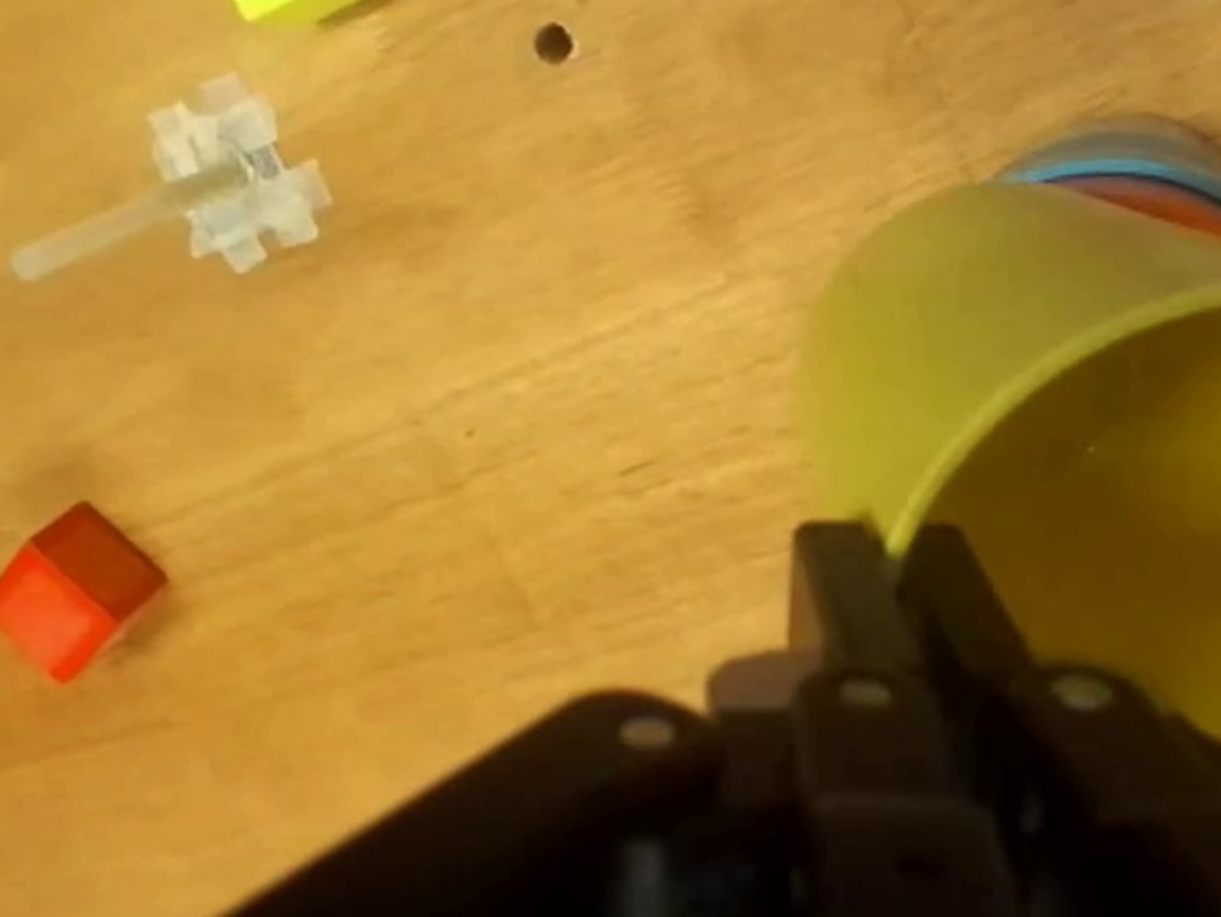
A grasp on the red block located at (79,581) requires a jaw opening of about 5cm.
